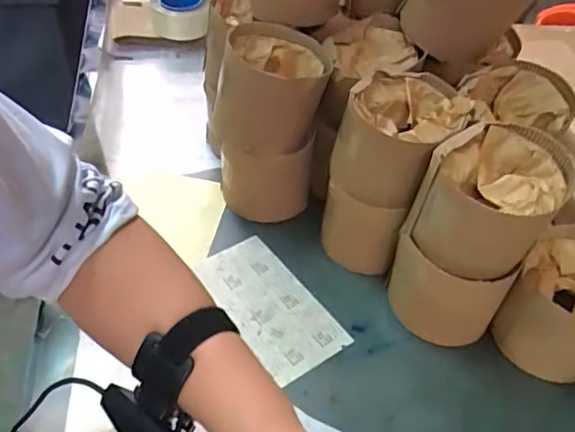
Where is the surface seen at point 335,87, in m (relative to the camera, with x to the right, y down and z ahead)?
(0.055, -0.148, 0.629)

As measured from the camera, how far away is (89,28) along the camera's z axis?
105.8 centimetres

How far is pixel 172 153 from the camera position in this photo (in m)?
0.82

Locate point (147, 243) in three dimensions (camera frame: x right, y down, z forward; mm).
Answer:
(-94, 18, 360)

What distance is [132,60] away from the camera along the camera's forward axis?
3.214ft

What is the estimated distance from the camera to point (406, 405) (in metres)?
0.54

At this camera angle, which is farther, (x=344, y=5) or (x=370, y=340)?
(x=344, y=5)

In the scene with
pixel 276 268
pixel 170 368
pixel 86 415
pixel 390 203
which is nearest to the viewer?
pixel 170 368

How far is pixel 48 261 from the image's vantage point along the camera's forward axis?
1.046 ft

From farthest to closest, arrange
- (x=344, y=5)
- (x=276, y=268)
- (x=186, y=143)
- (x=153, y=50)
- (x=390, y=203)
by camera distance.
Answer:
1. (x=153, y=50)
2. (x=186, y=143)
3. (x=344, y=5)
4. (x=276, y=268)
5. (x=390, y=203)

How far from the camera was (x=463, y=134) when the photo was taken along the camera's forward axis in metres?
0.53

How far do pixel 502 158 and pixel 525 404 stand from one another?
0.24 metres

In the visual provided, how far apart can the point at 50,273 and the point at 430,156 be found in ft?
1.14

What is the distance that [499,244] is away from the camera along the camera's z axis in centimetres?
50.1

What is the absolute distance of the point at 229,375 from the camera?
1.025 feet

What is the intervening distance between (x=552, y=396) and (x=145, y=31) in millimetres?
876

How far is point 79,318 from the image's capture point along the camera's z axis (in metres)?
0.36

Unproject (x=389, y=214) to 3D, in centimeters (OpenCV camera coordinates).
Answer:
(11.0, -0.2, 59.3)

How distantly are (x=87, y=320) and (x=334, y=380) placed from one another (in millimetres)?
291

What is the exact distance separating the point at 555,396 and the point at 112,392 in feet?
1.46

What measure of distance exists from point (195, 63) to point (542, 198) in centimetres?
66.0

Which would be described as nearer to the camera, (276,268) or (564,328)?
(564,328)

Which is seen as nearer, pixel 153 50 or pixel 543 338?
pixel 543 338
